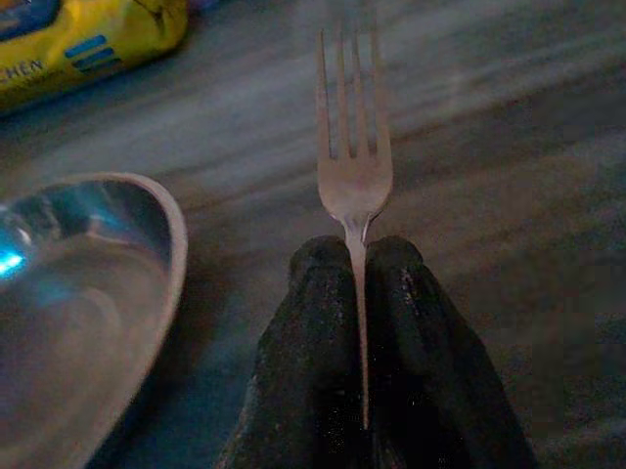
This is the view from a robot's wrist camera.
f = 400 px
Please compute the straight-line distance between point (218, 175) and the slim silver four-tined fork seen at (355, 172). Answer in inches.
about 3.7 inches
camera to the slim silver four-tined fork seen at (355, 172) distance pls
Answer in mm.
about 121 millimeters
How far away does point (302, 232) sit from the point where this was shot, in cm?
about 15.1 centimeters
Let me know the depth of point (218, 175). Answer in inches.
about 7.6 inches
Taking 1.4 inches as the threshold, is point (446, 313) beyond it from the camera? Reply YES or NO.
YES
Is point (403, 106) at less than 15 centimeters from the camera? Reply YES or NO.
NO
